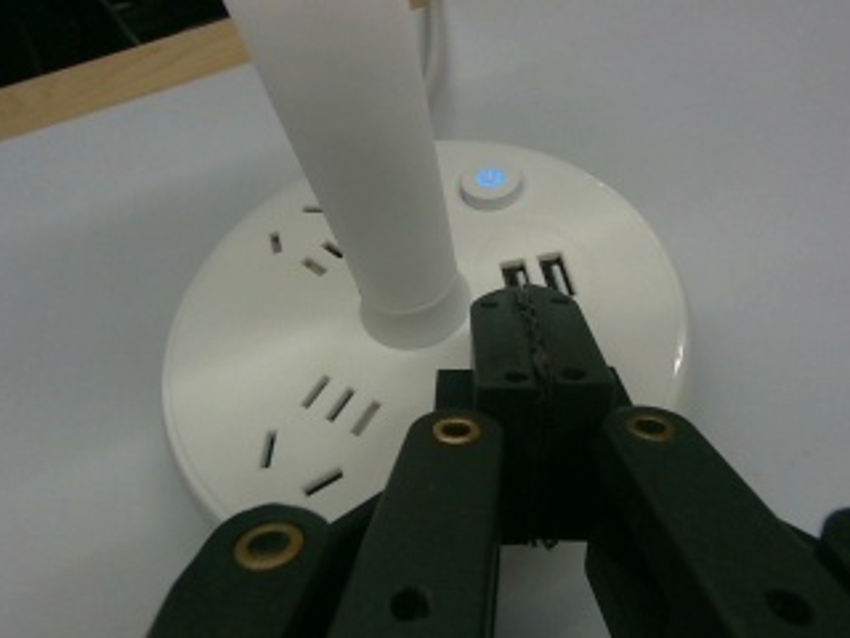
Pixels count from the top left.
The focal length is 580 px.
**Report the depth value at the small blue-lit button near (495, 179). [cm] No need to be exact. Answer in a sentence.**
The small blue-lit button near (495, 179) sits about 14cm away.

